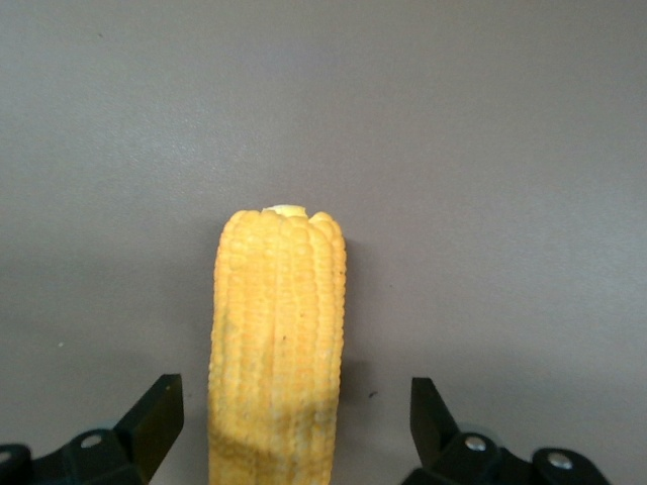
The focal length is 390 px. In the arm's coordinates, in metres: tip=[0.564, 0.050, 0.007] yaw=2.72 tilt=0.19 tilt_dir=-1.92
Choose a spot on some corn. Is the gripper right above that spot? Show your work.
Corn: pixel (279, 275)
Spot straight below the gripper: (300, 386)
Gap right in the image ≈ -0.005 m
Gap up in the image ≈ 0.047 m
Image right, in the arm's axes = (cos(yaw), sin(yaw)) = (cos(2.72), sin(2.72)) = (-0.912, 0.409)
Image up, in the arm's axes = (-sin(yaw), cos(yaw)) = (-0.409, -0.912)
Move = gap right * image right + gap up * image up = -0.005 * (-0.912, 0.409) + 0.047 * (-0.409, -0.912) = (-0.015, -0.045) m
Goal = tip + move = (0.564, 0.050) + (-0.015, -0.045) = (0.549, 0.005) m
Distance to move = sqrt((-0.015)^2 + (-0.045)^2) = 0.047 m
Lined up (within 0.02 m)? 0.047 >= 0.02, so no
